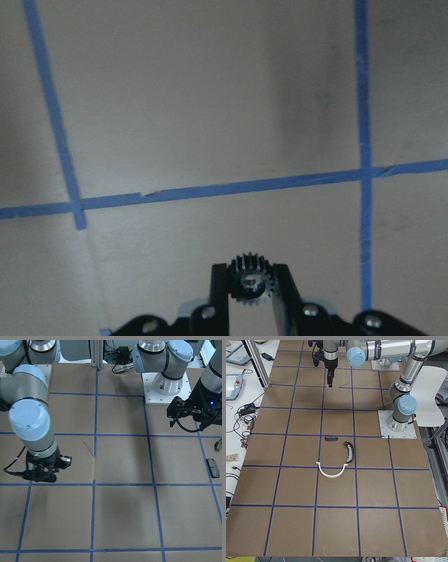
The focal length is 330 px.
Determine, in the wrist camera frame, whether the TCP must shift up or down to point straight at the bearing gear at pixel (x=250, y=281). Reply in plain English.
It's up.
